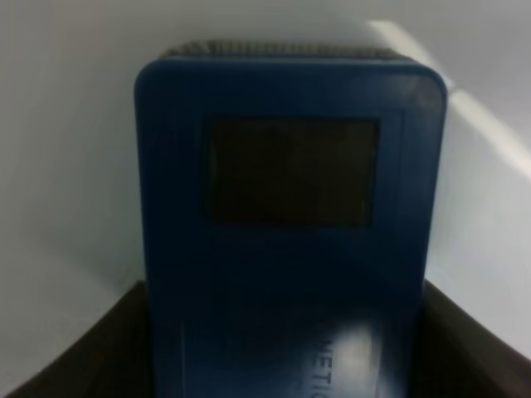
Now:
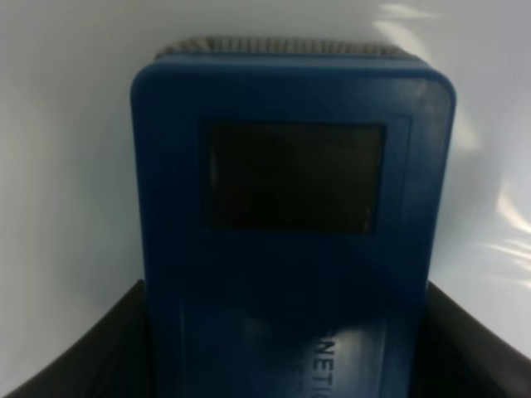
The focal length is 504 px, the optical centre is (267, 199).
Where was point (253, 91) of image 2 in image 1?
moved
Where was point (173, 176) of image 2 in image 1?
moved
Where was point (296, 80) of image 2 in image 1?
moved
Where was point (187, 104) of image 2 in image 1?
moved
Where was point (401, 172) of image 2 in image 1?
moved
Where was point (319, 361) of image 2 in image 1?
moved
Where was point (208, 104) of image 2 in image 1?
moved
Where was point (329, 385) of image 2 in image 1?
moved
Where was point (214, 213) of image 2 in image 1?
moved
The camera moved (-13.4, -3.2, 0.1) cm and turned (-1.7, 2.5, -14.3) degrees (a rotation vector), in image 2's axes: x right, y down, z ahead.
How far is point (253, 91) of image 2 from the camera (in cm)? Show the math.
Same point in image 1: it moved, so can't triangulate
Estimated depth ~ 8.5 cm
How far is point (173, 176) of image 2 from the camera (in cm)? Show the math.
Same point in image 1: it moved, so can't triangulate
Estimated depth ~ 9.0 cm
